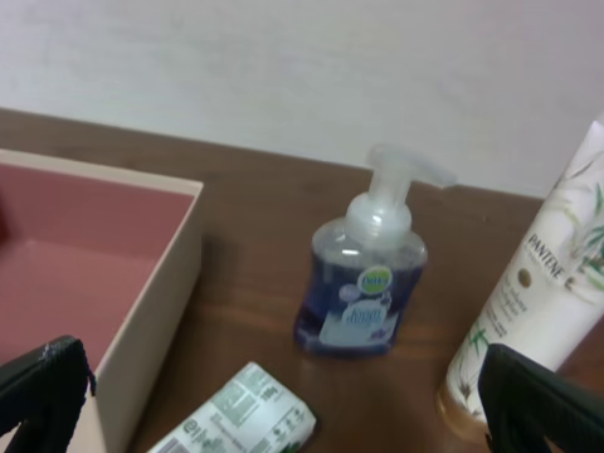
Which direction, right or left as seen by the camera, moves the white tube located at [551, 272] horizontally farther from the blue pump bottle located at [368, 272]?
[A] right [B] left
=> [A] right
Trimming the image from the top edge downward, which of the small green-and-white packet located at [244, 417] or the white tube located at [551, 272] stays visible longer?
[A] the white tube [B] the small green-and-white packet
=> [B] the small green-and-white packet
To widen the gap between the blue pump bottle located at [368, 272] and the small green-and-white packet located at [244, 417] by nudging only the small green-and-white packet located at [244, 417], which side of the small green-and-white packet located at [244, 417] do you touch, left or right, in the camera's view?
[A] left [B] right
=> [B] right
To line the small green-and-white packet located at [244, 417] up vertically with the white tube located at [551, 272] in the picture, must the small green-and-white packet located at [244, 417] slide to the left?
[A] no [B] yes
=> [A] no
